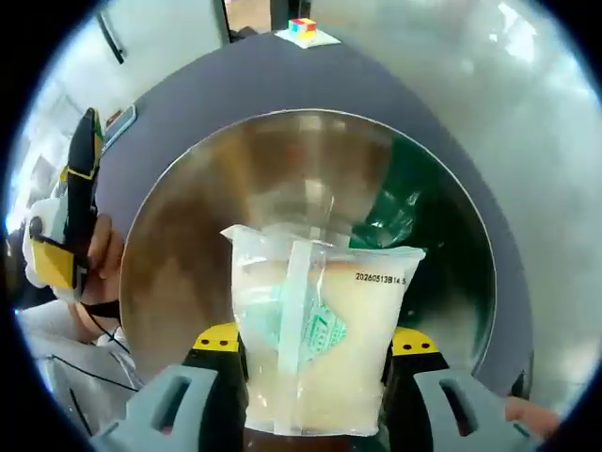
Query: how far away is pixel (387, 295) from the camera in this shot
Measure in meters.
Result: 0.078 meters
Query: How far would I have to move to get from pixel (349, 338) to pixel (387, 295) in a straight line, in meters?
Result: 0.025 meters
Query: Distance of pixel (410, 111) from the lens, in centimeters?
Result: 23.3 centimeters
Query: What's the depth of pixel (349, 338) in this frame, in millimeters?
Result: 75 millimeters
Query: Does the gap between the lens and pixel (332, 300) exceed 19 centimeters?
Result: no
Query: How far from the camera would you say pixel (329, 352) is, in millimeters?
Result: 74 millimeters
